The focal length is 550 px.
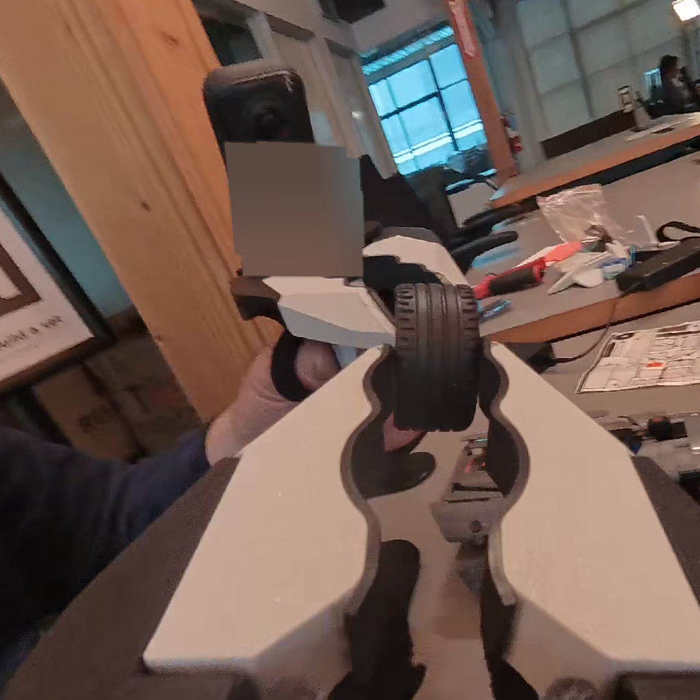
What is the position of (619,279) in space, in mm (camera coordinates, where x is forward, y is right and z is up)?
(654, 343, 86)

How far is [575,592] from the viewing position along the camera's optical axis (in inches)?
2.53

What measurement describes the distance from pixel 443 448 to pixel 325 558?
0.489 meters

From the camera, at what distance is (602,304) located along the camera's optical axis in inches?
25.64

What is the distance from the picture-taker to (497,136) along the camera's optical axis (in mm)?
4815

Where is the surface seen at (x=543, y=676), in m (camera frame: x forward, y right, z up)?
(0.064, 0.025, -0.043)

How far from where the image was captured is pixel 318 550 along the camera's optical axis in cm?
7.6

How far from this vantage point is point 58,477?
17.02 inches

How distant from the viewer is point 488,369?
0.392 ft

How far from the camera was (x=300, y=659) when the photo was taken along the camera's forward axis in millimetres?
64

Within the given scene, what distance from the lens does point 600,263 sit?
74.0 centimetres

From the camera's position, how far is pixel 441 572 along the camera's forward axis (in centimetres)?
36.9

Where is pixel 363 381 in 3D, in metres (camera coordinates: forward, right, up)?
(0.114, 0.004, -0.007)
